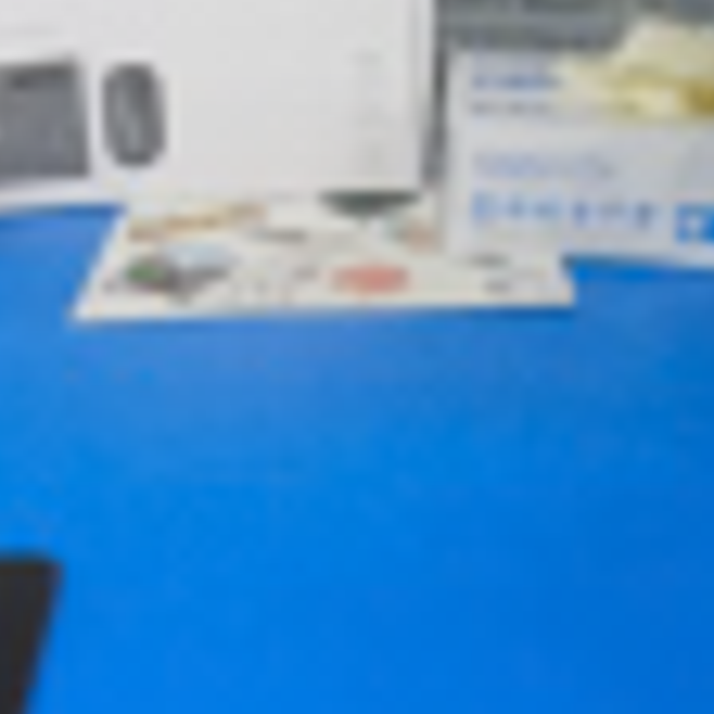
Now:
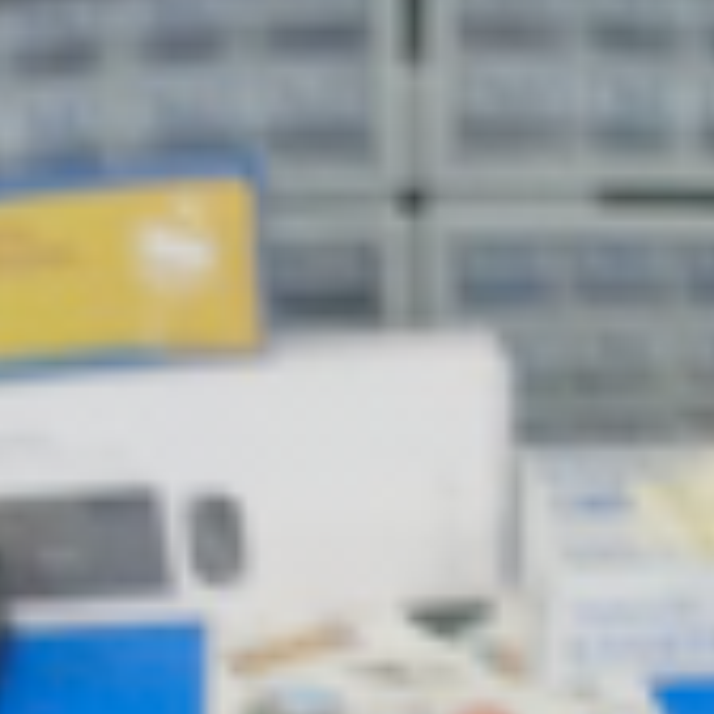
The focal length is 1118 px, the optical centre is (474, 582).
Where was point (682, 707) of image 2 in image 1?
[595, 279]
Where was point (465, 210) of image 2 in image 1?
out of view
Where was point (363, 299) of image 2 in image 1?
out of view
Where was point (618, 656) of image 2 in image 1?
[527, 221]
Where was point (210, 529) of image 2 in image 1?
[129, 103]
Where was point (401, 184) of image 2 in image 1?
out of view
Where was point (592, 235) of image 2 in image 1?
out of view
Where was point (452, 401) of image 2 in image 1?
out of view
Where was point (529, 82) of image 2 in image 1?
out of view
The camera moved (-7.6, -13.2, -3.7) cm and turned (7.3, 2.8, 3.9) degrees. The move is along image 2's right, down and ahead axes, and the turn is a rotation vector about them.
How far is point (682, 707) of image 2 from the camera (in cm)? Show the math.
Same point in image 1: (595, 279)
Lens distortion: too large to triangulate
Depth by eye ≈ 52.8 cm
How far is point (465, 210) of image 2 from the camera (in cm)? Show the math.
Same point in image 1: out of view, so can't triangulate
Depth by eye ≈ 55.1 cm
